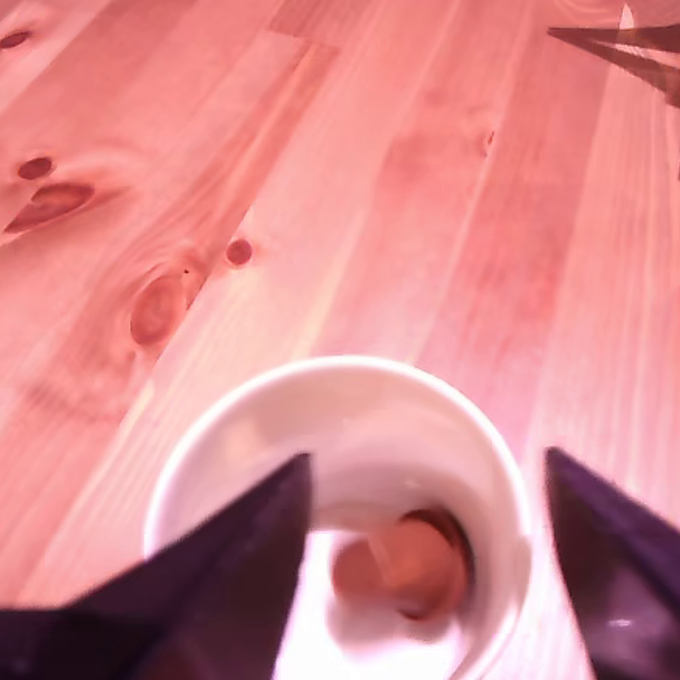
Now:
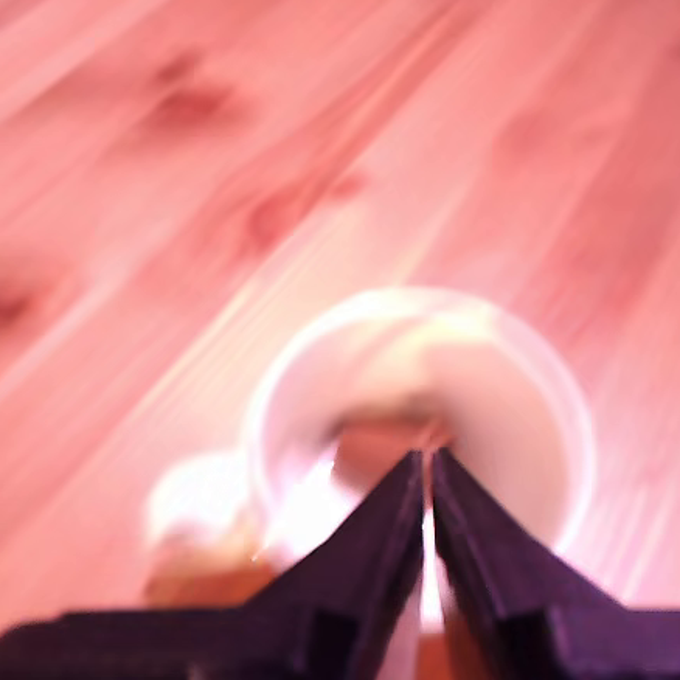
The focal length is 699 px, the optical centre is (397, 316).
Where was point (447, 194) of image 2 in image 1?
[341, 237]
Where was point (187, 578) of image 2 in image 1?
out of view
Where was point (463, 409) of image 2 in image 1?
[389, 470]
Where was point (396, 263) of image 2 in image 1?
[302, 321]
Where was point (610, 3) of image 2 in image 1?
[467, 6]
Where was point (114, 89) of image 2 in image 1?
out of view
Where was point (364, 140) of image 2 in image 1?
[244, 201]
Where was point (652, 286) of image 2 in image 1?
[566, 284]
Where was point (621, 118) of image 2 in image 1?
[501, 120]
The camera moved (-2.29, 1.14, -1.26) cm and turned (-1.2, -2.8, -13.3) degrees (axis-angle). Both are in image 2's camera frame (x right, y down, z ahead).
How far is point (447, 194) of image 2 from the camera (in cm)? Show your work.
Match in image 1: (341, 237)
Lens distortion: small
Without the rotation = (341, 237) rotated by (1.2, 2.8, 13.3) degrees = (396, 216)
Parallax in x = 396 - 447 = -51 px
Pixels from centre = 396 - 397 = -1 px
Depth = (focal length · move right - pixels from centre · move ahead) / parallax = (699 · (-2.29) - (-1) · (-1.26)) / (-51) = (-1600.71 - 1.26) / (-51) = -1601.97 / (-51) = 31.4 cm
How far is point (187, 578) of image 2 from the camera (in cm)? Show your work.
Match in image 1: out of view, so can't triangulate
Depth by eye ≈ 22.3 cm
